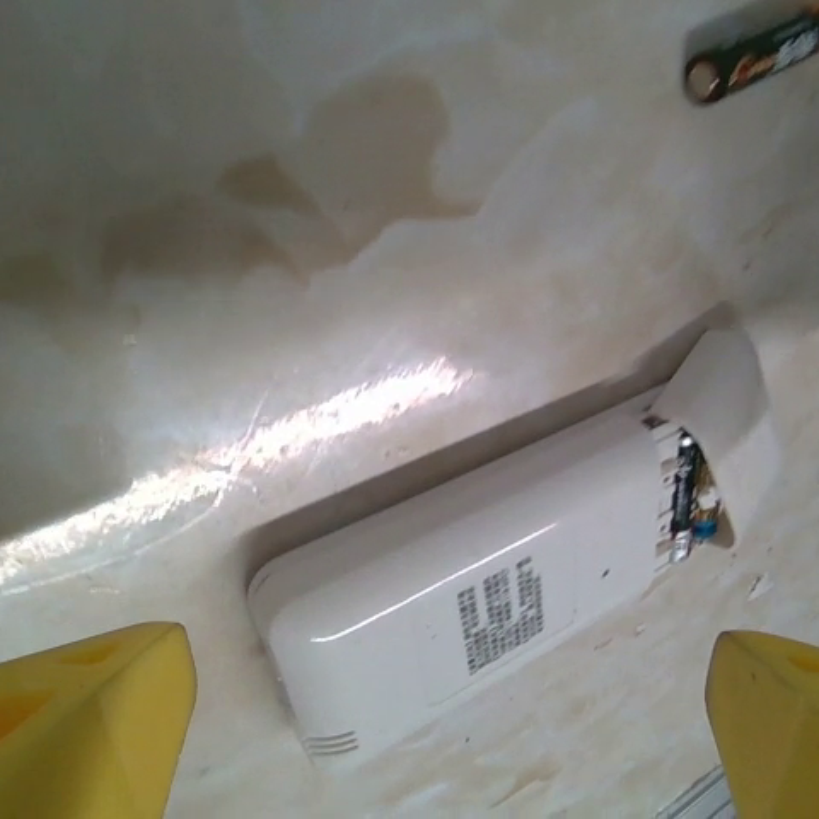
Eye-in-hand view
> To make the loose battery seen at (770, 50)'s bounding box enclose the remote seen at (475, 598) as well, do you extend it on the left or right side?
left
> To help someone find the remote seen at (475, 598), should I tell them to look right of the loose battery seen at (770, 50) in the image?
no
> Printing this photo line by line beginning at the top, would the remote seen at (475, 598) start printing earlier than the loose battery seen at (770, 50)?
no
